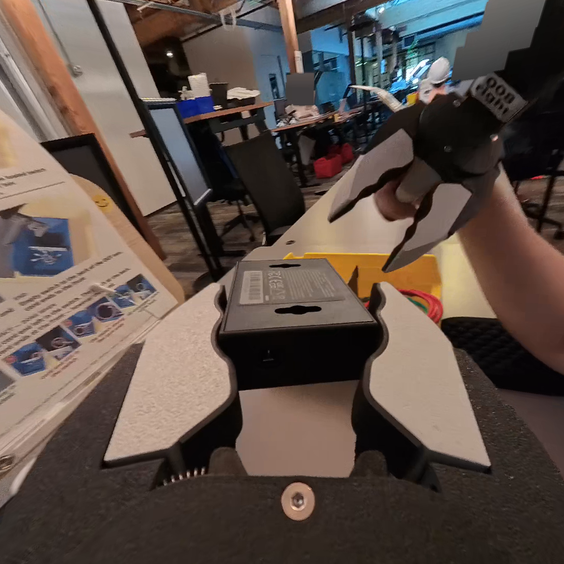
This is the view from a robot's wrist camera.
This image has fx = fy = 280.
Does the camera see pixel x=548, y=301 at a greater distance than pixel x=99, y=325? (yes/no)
no
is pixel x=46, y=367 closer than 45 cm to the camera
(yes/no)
yes
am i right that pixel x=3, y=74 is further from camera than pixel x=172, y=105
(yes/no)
yes
